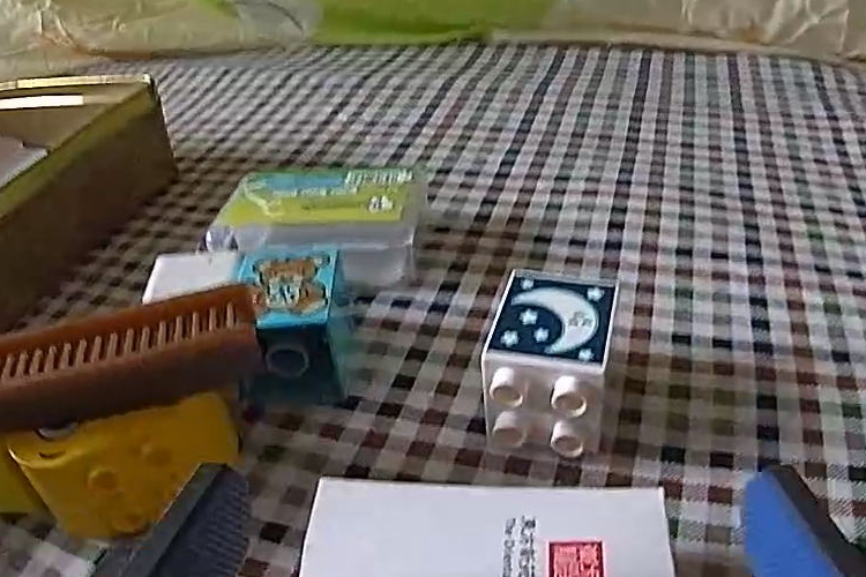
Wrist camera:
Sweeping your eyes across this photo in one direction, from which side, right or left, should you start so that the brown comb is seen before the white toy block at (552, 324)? Left.
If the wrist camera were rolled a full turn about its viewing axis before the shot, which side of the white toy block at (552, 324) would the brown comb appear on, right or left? Left.
